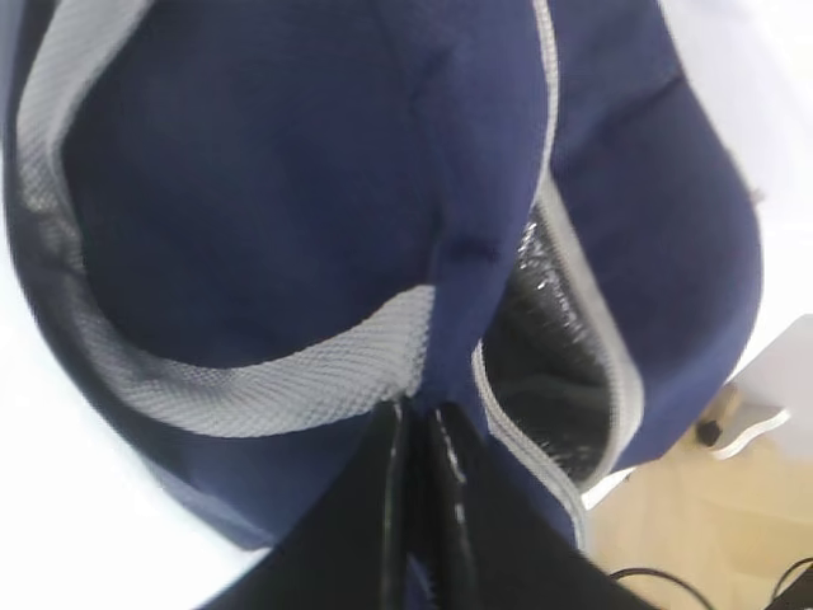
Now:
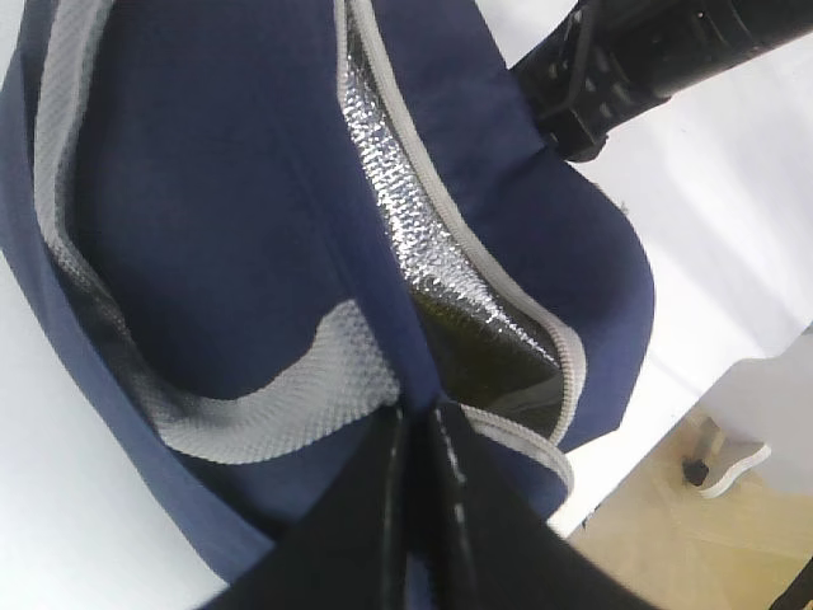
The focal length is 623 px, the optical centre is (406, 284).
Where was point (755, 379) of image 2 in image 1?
[782, 343]
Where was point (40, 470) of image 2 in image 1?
[52, 378]
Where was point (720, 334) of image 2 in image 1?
[791, 286]
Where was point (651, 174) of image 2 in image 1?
[732, 103]
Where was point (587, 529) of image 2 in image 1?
hidden
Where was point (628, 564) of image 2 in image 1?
[632, 518]
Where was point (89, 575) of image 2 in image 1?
[105, 495]
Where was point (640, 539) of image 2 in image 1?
[647, 495]
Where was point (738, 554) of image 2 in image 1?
[743, 516]
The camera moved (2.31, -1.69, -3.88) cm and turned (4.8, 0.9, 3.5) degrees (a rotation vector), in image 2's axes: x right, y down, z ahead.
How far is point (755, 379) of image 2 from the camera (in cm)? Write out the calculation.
In image 1: (782, 343)
Lens distortion: small
Corrected for the turn = (782, 343) rotated by (-4.8, -0.9, -3.5) degrees = (777, 372)
Disparity in x = 777 - 755 = 22 px
Pixels from centre = 777 - 406 = 371 px
Depth = (focal length * move right - pixels from centre * move ahead) / disparity = (623 * 2.31 - 371 * (-3.88)) / 22 = (1439.13 - (-1439.48)) / 22 = 2878.61 / 22 = 130.8 cm
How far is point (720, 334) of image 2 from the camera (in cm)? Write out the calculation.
In image 1: (791, 286)
Lens distortion: small
Corrected for the turn = (791, 286) rotated by (-4.8, -0.9, -3.5) degrees = (779, 315)
Disparity in x = 779 - 720 = 59 px
Pixels from centre = 779 - 406 = 373 px
Depth = (focal length * move right - pixels from centre * move ahead) / disparity = (623 * 2.31 - 373 * (-3.88)) / 59 = (1439.13 - (-1447.24)) / 59 = 2886.37 / 59 = 48.9 cm
